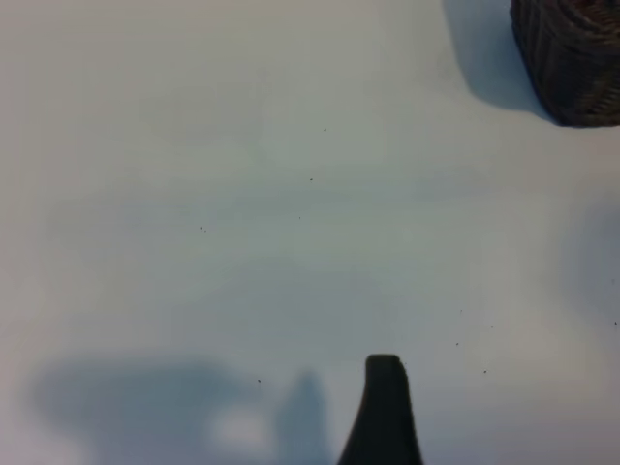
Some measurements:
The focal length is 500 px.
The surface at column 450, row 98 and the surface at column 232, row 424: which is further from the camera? the surface at column 450, row 98
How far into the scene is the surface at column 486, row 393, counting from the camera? 31.4 centimetres
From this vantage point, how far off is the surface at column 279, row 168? 39.2 centimetres
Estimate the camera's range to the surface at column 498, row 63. 45.6 centimetres
